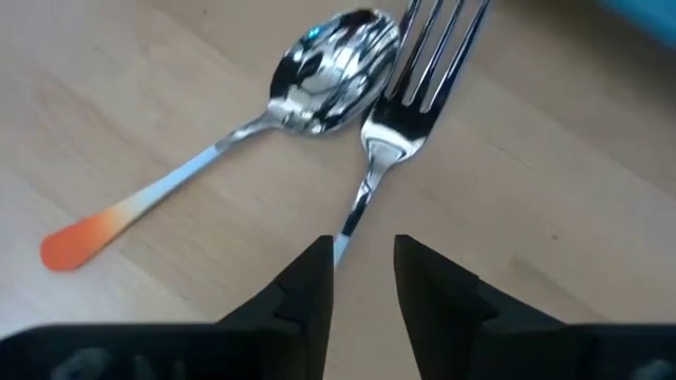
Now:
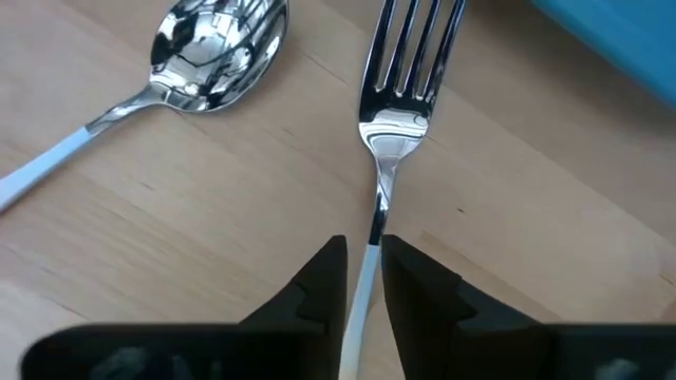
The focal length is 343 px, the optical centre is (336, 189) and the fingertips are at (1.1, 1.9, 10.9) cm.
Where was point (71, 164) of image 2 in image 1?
[199, 177]
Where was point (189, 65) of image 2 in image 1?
[306, 94]
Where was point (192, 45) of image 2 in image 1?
[311, 77]
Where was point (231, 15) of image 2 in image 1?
[353, 49]
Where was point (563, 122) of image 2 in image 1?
out of view
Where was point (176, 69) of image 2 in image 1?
[296, 99]
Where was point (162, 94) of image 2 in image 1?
[281, 118]
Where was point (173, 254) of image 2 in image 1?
[267, 254]
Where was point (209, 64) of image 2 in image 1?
[325, 93]
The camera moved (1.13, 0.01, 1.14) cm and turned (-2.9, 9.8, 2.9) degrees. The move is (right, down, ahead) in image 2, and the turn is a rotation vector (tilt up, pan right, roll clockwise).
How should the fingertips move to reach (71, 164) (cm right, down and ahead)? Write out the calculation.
In image 1: (199, 177)
Lens distortion: small
Without the rotation = (199, 177) rotated by (2.9, -9.8, -2.9) degrees = (124, 167)
Parallax in x = 124 - 71 = 53 px
Pixels from centre = 124 - 336 = -212 px
Depth = (focal length * move right - pixels from centre * move ahead) / parallax = (343 * 1.13 - (-212) * 1.14) / 53 = (387.59 - (-241.68)) / 53 = 629.27 / 53 = 11.9 cm
Right of the camera = (x - centre x) * depth / focal length = (71 - 336) * 11.9 / 343 = -9.2 cm
Down from the camera = (y - centre y) * depth / focal length = (164 - 189) * 11.9 / 343 = -0.9 cm
From the fingertips = (right, down, depth) - fingertips = (-9.2, -0.9, 11.9) - (1.1, 1.9, 10.9) = (-10.3, -2.8, 1.0) cm
Is that point where the fingertips would close? no
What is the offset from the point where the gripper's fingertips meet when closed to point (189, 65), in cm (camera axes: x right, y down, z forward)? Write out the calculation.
In image 1: (306, 94)
Lens distortion: small
Without the rotation = (306, 94) rotated by (2.9, -9.8, -2.9) degrees = (239, 75)
Parallax in x = 239 - 189 = 50 px
Pixels from centre = 239 - 336 = -97 px
Depth = (focal length * move right - pixels from centre * move ahead) / parallax = (343 * 1.13 - (-97) * 1.14) / 50 = (387.59 - (-110.58)) / 50 = 498.17 / 50 = 10.0 cm
Right of the camera = (x - centre x) * depth / focal length = (189 - 336) * 10.0 / 343 = -4.3 cm
Down from the camera = (y - centre y) * depth / focal length = (65 - 189) * 10.0 / 343 = -3.6 cm
From the fingertips = (right, down, depth) - fingertips = (-4.3, -3.6, 10.0) - (1.1, 1.9, 10.9) = (-5.4, -5.5, -0.9) cm
Is that point where the fingertips would close? no
